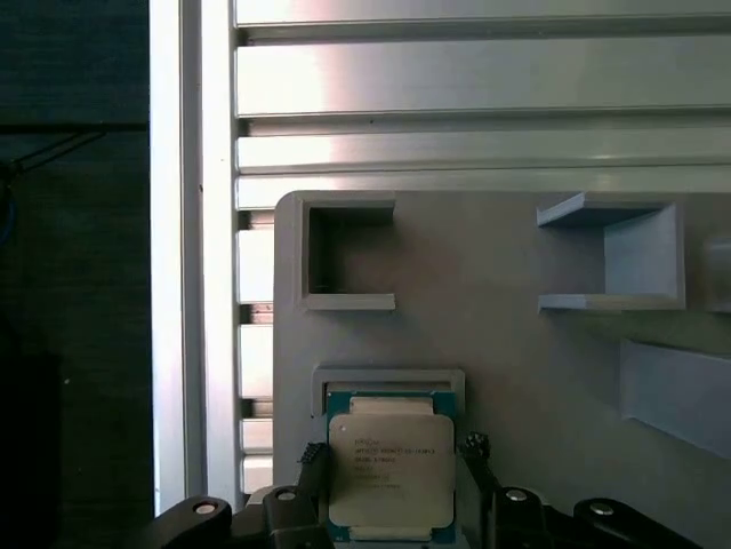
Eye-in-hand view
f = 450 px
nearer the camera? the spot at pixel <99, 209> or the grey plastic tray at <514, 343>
Should be the grey plastic tray at <514, 343>.

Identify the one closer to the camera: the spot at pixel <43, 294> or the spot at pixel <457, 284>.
Going with the spot at pixel <457, 284>.

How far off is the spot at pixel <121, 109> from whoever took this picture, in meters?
It's about 1.057 m away.

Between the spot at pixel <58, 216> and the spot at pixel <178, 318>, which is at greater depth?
The more distant is the spot at pixel <58, 216>.

